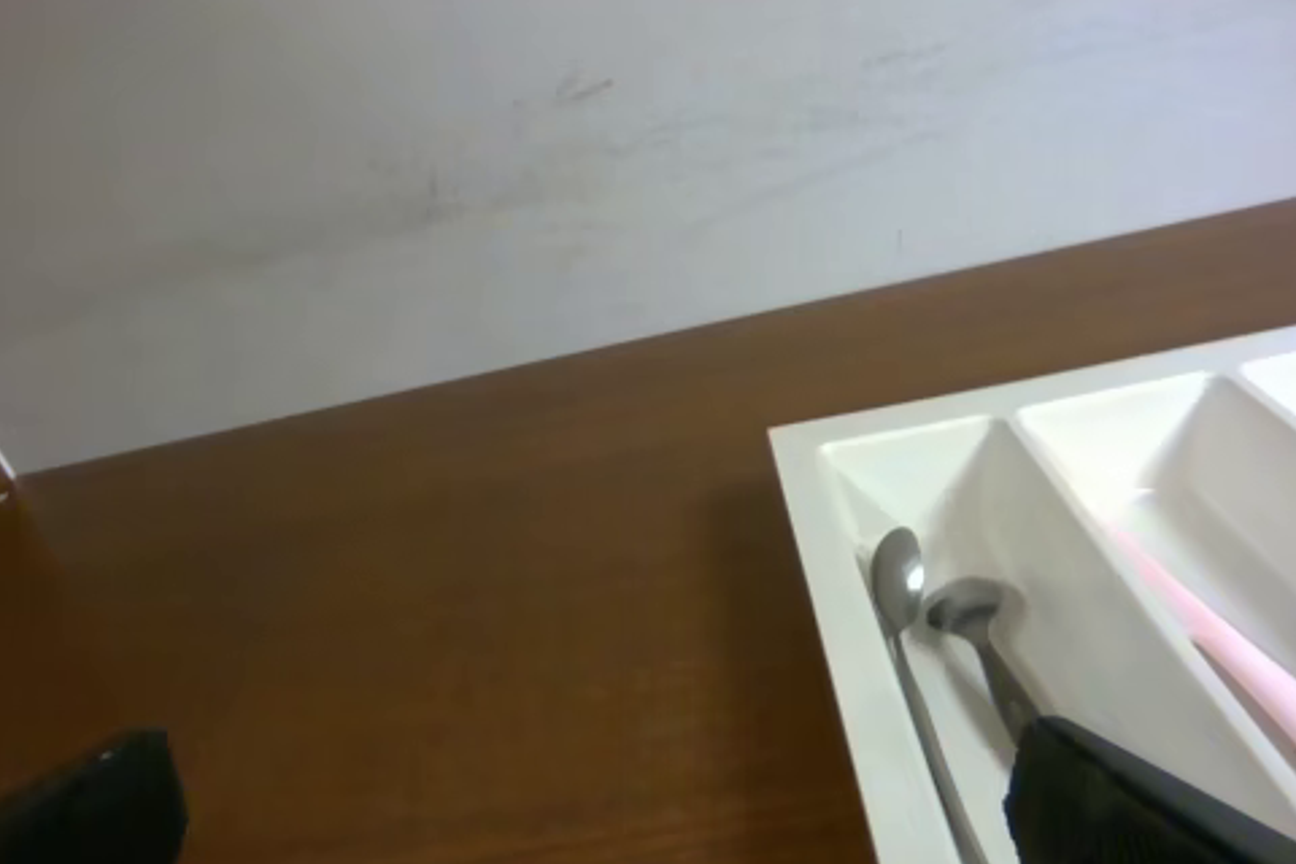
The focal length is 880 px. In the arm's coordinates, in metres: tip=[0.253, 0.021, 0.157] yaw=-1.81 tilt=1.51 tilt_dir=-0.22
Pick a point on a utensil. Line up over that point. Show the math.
Utensil: pixel (897, 562)
Spot straight below the gripper: below the picture
Gap right in the picture ~ 0.079 m
Gap up in the picture ~ 0.198 m
Picture right, in the arm's axes = (cos(yaw), sin(yaw)) = (cos(-1.81), sin(-1.81)) = (-0.237, -0.972)
Picture up, in the arm's axes = (-sin(yaw), cos(yaw)) = (0.972, -0.237)
Move = gap right * picture right + gap up * picture up = 0.079 * (-0.237, -0.972) + 0.198 * (0.972, -0.237) = (0.174, -0.124) m
Goal = tip + move = (0.253, 0.021) + (0.174, -0.124) = (0.427, -0.103) m
Length of the move = sqrt(0.174**2 + (-0.124)**2) = 0.214 m
Lined up before moving (within 0.02 m)? 0.214 >= 0.02, so no
